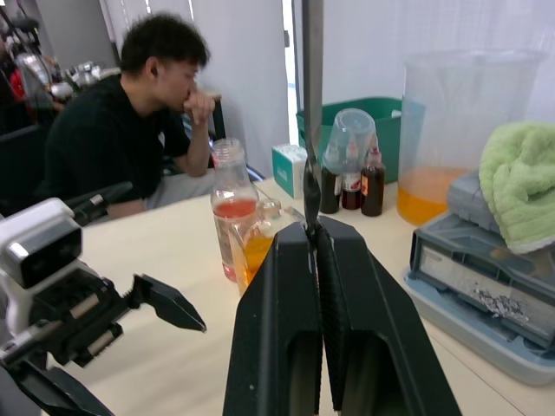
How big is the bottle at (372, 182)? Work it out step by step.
Physical size: about 14.6 cm
Edge pixels: (372, 135), (372, 216)
Size in the image = 216 - 135 = 81 px
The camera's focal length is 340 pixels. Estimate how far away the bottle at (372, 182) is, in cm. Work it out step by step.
Distance from the camera = focal length * physical size / size in the image = 340 * 14.6 / 81 = 61.3 cm
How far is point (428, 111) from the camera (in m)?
0.49
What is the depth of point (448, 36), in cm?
77.9
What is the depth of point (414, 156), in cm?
54.1
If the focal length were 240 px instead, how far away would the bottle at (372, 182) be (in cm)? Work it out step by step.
Distance from the camera = focal length * physical size / size in the image = 240 * 14.6 / 81 = 43.3 cm
